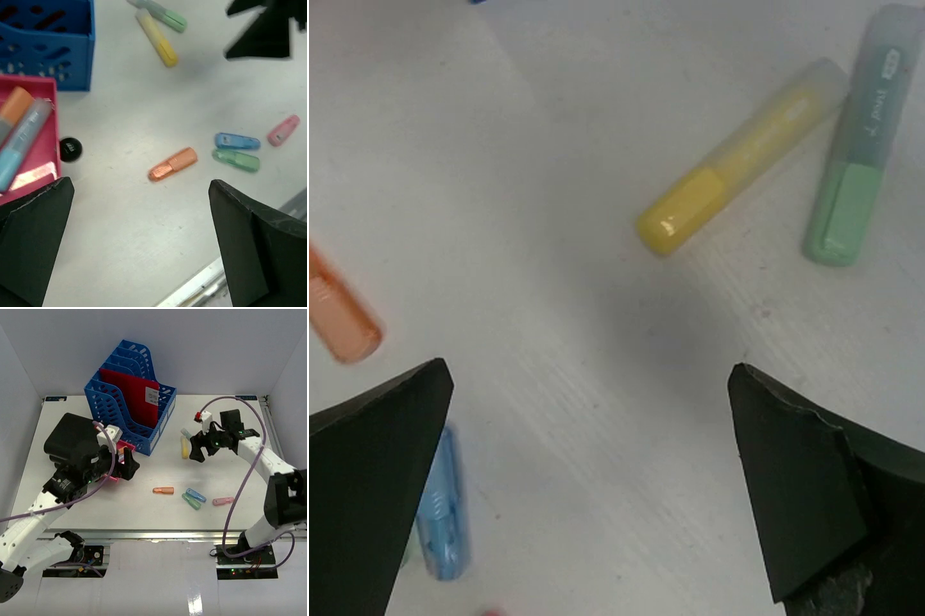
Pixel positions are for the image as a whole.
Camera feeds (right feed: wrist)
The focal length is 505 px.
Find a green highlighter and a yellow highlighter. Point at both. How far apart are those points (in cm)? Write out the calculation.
Green highlighter: at (859, 149), depth: about 22.7 cm
Yellow highlighter: at (738, 154), depth: about 23.6 cm
Gap in the image plane: about 5.4 cm
Depth gap = 23.6 - 22.7 = 0.9 cm
Straight-line distance = sqrt(gap in the image plane^2 + depth gap^2) = sqrt(5.4^2 + 0.9^2) = 5.5 cm
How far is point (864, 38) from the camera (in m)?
0.227
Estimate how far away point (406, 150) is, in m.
0.262
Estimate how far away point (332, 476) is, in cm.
8.7
